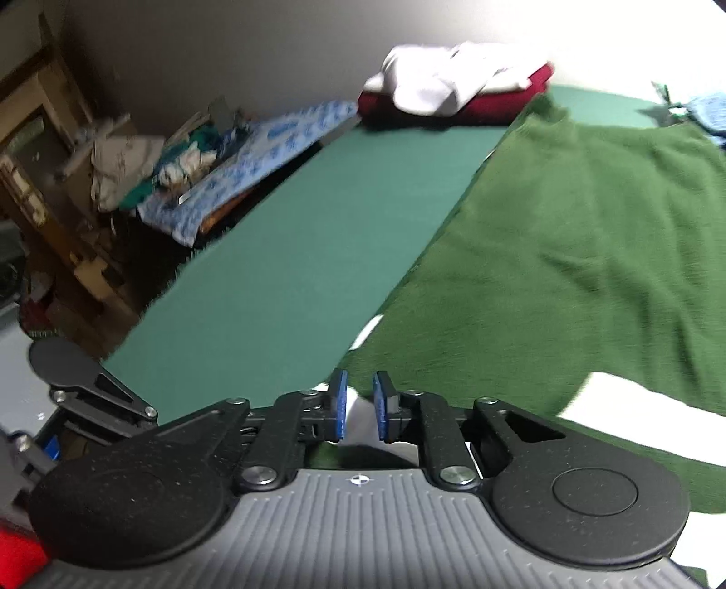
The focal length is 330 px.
- pixel (340,176) observed depth: 398 millimeters.
- pixel (473,241) distance to camera: 236 millimeters.
- further back: pixel (467,187) or pixel (538,494): Pixel (467,187).
- pixel (515,156) depth: 282 millimeters.
- true distance pixel (488,38) to pixel (467,187): 413 millimeters.
- spatial distance pixel (515,156) to pixel (310,304): 237 millimeters.
- pixel (538,494) distance from pixel (340,176): 399 millimeters.
- depth at pixel (488,38): 450 millimeters.
